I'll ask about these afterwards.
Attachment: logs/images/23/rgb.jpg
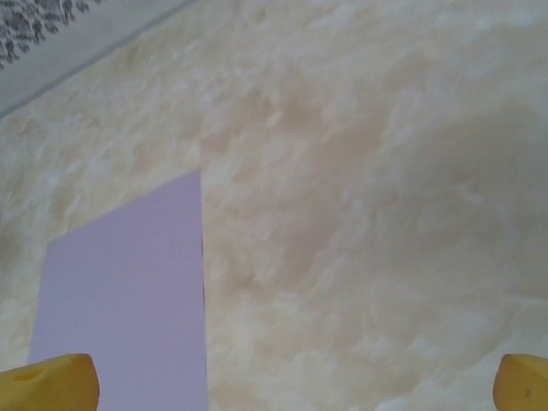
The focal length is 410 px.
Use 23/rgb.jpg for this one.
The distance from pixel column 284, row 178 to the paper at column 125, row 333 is 16.8 cm.
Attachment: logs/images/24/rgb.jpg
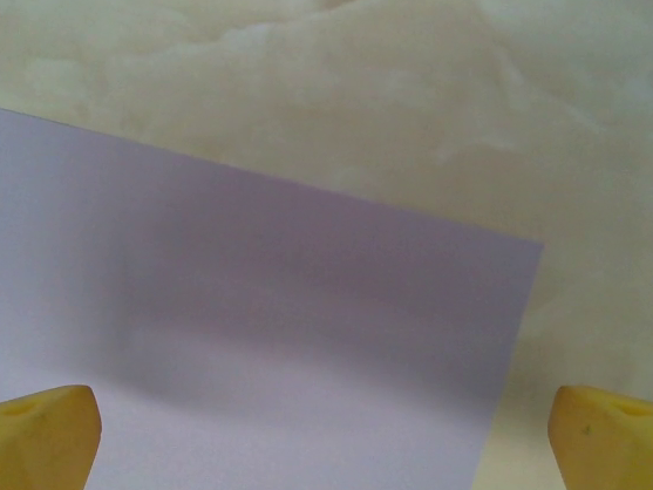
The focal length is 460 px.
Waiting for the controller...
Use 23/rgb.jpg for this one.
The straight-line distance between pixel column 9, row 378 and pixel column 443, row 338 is 18.0 cm.
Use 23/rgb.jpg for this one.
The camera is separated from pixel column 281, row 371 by 23.0 cm.
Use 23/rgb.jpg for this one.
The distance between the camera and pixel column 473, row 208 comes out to 21.2 cm.
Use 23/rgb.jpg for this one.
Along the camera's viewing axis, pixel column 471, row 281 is 19.8 cm out.
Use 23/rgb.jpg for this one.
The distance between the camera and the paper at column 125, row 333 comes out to 30.8 cm.
